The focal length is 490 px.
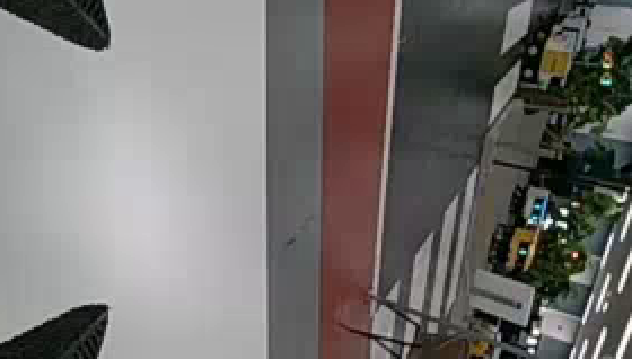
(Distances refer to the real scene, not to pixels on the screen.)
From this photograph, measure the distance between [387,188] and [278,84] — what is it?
1762mm

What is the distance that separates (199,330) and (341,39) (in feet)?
6.86

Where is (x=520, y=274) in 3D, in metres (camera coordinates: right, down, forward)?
(3.800, 1.767, 9.175)

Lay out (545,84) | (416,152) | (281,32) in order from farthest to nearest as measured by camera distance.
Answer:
(545,84) → (416,152) → (281,32)

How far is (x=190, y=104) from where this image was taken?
0.40m

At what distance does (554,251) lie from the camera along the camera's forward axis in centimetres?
1049.0

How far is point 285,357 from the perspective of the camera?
2675mm

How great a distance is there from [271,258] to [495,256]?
26.475 feet

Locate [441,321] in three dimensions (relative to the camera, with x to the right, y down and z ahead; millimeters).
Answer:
(898, 1021, 3531)

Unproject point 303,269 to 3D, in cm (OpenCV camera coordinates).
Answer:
(-6.8, 48.3, 262.3)

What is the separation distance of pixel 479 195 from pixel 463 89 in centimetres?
256.2

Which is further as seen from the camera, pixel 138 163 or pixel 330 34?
pixel 330 34

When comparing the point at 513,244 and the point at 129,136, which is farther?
the point at 513,244

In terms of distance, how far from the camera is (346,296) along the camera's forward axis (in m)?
3.34

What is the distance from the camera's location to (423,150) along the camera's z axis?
164.23 inches

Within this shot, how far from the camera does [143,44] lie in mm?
343

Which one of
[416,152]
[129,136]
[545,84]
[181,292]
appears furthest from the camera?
[545,84]

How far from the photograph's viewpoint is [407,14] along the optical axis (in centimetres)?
309.0

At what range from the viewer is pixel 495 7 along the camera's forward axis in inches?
215.79

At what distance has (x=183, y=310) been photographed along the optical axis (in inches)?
18.06

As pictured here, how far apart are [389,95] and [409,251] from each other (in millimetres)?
1902

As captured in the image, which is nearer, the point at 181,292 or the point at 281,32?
the point at 181,292

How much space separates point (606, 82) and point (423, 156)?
19.108 feet
